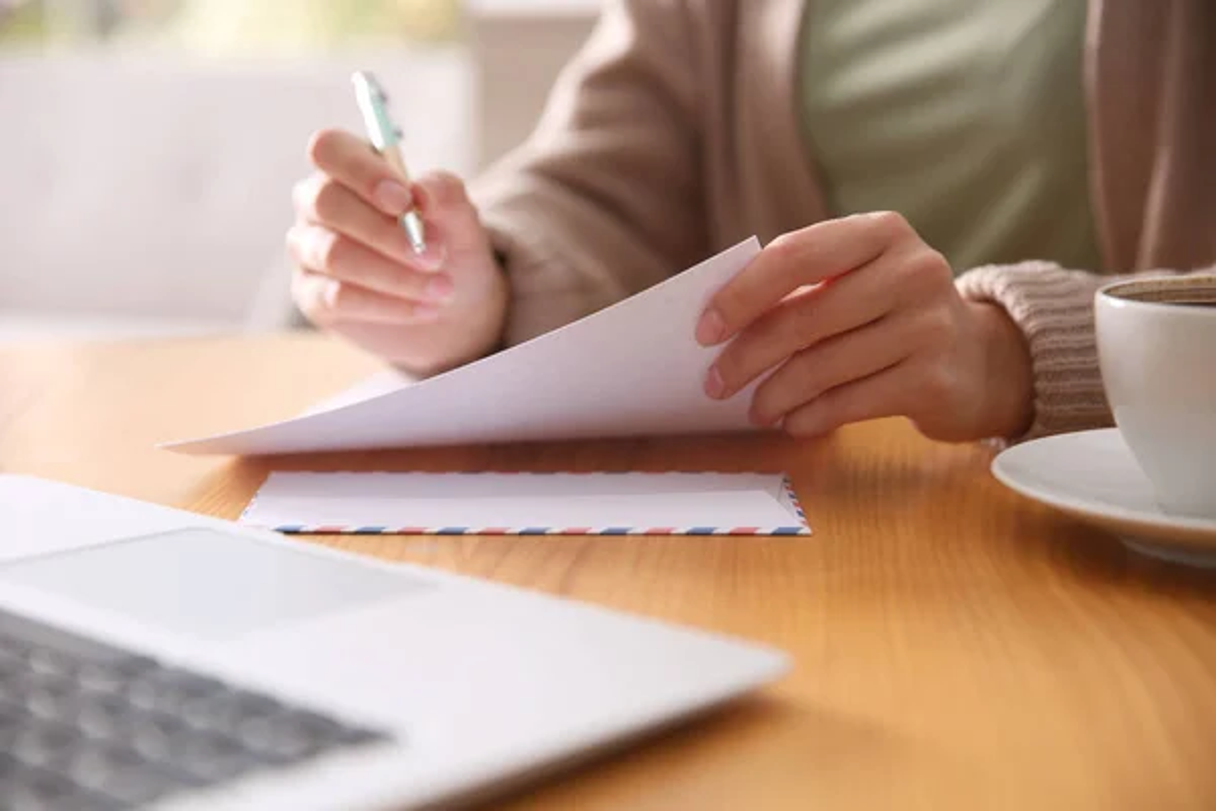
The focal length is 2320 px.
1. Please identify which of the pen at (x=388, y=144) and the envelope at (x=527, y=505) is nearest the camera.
The envelope
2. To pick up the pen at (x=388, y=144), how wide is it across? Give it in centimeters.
1.2cm
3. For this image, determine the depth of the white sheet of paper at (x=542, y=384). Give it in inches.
38.3in
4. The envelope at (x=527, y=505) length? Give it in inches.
8.5in
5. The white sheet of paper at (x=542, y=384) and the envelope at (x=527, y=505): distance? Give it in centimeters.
7.3cm
